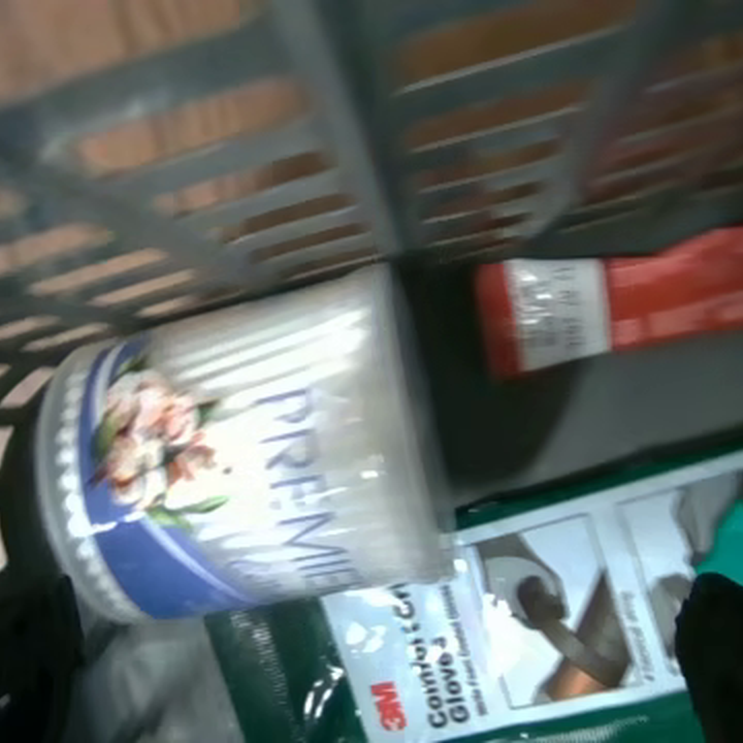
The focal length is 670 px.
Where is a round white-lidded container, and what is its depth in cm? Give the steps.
Pixel: (236, 465)
Edge pixels: (41, 510), (420, 419)
Span in the image = √((420 - 41)² + (510 - 419)²) = 390 px
Actual span ≈ 8.5 cm
Distance = focal length × actual span / span in the image = 670 × 8.5 / 390 = 14.6 cm
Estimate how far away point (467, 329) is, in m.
0.20
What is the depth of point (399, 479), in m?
0.14
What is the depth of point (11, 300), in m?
0.12
